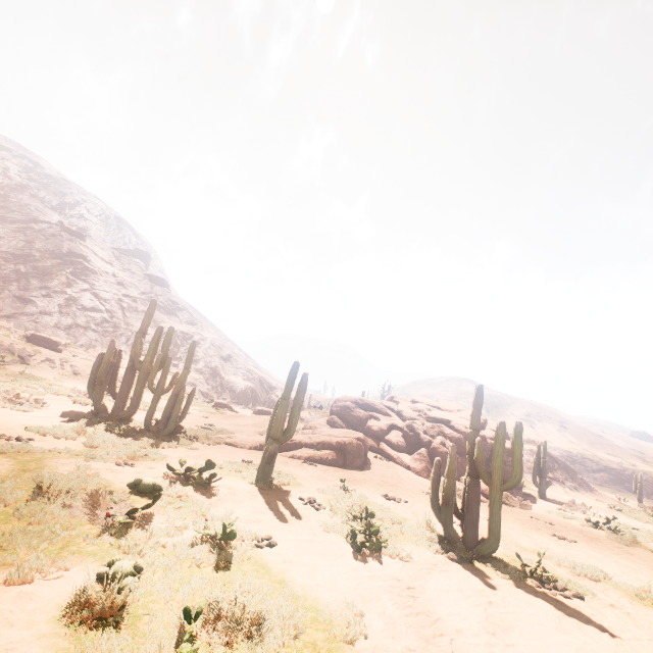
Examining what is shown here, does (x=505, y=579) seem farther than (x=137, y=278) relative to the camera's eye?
No

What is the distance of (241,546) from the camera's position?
515 centimetres

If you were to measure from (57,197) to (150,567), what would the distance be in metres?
85.2

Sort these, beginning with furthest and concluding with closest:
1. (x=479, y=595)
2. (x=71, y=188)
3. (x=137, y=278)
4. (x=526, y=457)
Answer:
1. (x=71, y=188)
2. (x=137, y=278)
3. (x=526, y=457)
4. (x=479, y=595)

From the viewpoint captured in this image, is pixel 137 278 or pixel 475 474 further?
pixel 137 278

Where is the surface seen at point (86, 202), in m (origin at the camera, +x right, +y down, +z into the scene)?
(-52.11, -26.89, 70.81)

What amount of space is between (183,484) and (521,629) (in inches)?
262

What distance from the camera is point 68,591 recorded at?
11.2 ft

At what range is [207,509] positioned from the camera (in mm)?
6238

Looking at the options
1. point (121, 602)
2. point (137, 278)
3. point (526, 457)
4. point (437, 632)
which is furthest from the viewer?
point (137, 278)

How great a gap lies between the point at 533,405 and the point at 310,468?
3103 inches

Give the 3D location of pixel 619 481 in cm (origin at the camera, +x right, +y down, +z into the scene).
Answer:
(4197, 2212, 4672)

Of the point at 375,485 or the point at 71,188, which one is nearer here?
the point at 375,485

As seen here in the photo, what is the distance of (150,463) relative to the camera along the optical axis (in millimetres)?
8398

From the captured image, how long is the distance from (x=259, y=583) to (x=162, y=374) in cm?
1043

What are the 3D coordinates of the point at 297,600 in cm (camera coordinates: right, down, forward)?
(-37, 348, 415)

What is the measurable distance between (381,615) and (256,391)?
46.8 meters

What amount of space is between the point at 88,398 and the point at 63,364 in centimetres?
847

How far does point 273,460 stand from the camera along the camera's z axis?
9.12 meters

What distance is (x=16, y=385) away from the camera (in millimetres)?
17062

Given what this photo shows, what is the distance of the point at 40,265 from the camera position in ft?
140

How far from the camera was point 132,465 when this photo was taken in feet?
25.3

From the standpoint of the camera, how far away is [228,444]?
548 inches
